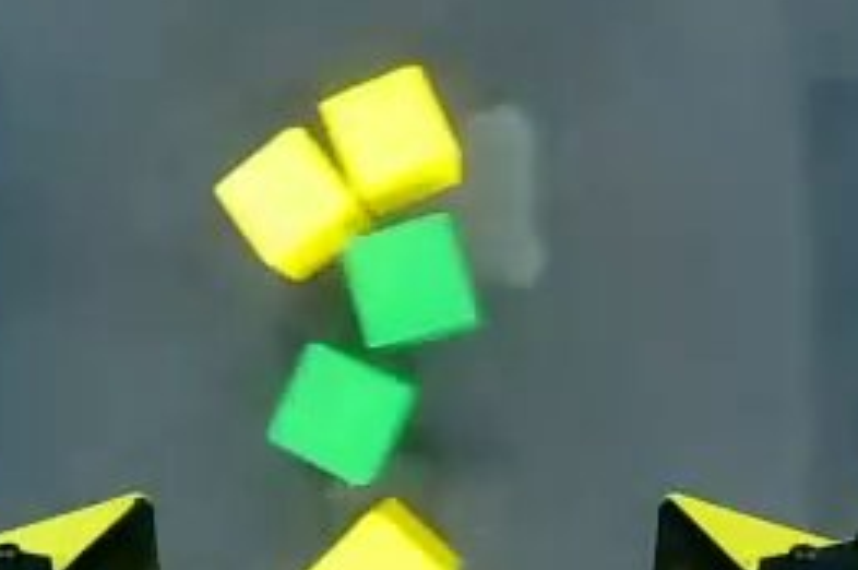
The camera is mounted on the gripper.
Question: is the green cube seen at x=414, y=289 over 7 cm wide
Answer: no

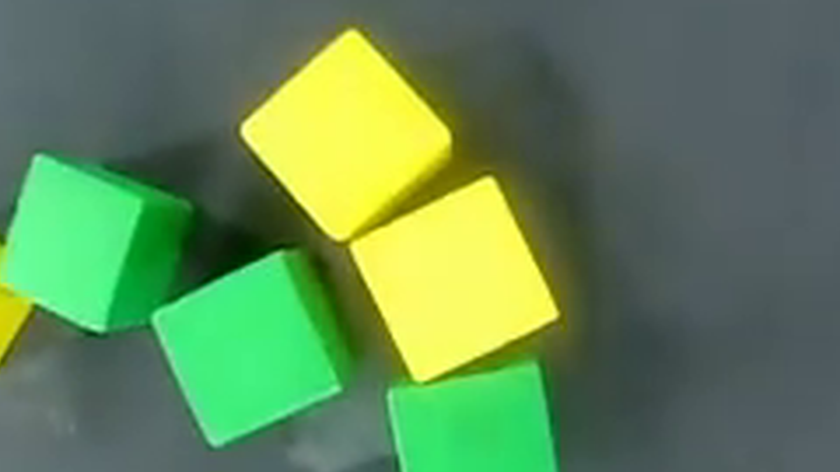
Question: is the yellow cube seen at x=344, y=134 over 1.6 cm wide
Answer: yes

